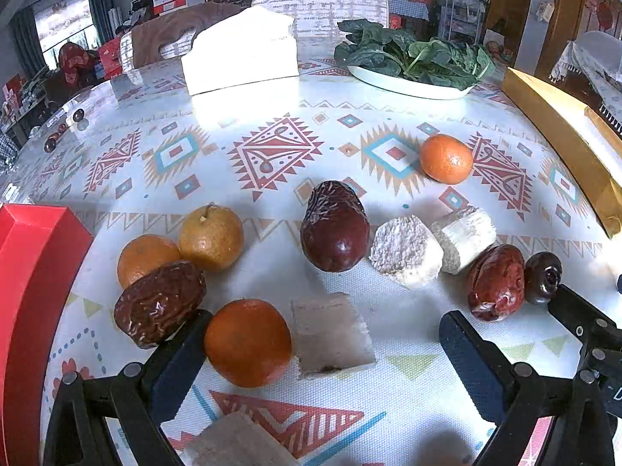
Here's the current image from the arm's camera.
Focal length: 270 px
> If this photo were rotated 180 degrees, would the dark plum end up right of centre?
no
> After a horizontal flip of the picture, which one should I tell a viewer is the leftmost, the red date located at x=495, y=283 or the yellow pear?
the red date
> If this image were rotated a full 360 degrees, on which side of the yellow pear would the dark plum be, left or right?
right
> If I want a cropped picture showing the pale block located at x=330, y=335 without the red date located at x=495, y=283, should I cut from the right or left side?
right
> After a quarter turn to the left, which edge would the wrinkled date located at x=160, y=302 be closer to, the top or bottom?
bottom
